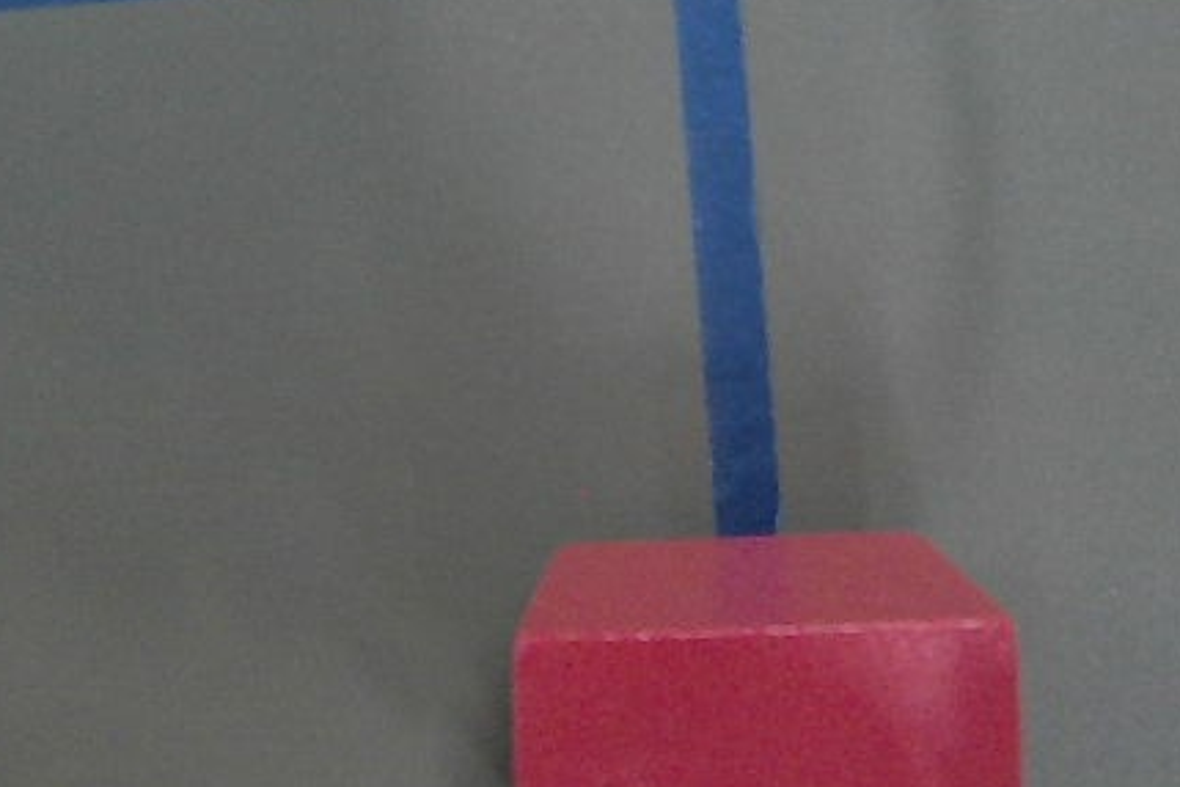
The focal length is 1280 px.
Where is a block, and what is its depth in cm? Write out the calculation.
Pixel: (768, 697)
Endpoints: (515, 697), (1016, 697)
Size in pixels = 1016 - 515 = 501 px
Actual size ~ 5.2 cm
Depth = focal length * actual size / size in pixels = 1280 * 5.2 / 501 = 13.3 cm
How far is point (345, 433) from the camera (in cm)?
19.4
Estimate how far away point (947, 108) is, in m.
0.191
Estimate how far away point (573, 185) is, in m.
0.193
